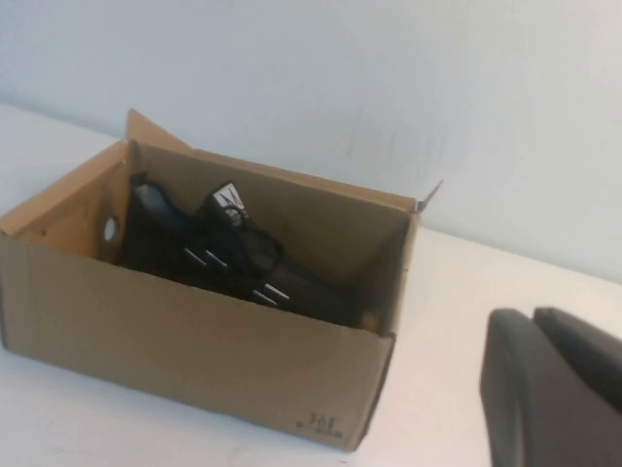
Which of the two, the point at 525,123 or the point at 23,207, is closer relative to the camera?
the point at 23,207

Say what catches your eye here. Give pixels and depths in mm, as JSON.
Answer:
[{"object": "pale wall", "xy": [389, 78], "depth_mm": 714}, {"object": "shoe box", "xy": [185, 341], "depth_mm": 444}]

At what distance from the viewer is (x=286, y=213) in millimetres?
597

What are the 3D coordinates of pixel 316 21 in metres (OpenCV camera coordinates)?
(0.016, -0.263, 0.709)

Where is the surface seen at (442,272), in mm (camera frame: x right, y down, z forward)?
(159, 37, 668)

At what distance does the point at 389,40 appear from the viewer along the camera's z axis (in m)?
0.69

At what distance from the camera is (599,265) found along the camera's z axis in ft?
2.45

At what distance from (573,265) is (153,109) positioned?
23.92 inches

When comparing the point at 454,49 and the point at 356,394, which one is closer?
the point at 356,394

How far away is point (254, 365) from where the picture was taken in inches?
17.18

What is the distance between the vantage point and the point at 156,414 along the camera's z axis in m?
0.47

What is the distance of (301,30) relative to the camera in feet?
2.36

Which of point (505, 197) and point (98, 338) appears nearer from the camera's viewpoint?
point (98, 338)

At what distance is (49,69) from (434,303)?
0.64m

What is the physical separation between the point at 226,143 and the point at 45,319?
0.42 meters

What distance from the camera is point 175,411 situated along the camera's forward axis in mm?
476

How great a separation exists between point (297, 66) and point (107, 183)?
1.009 ft

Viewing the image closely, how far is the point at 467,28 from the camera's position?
65.9 cm
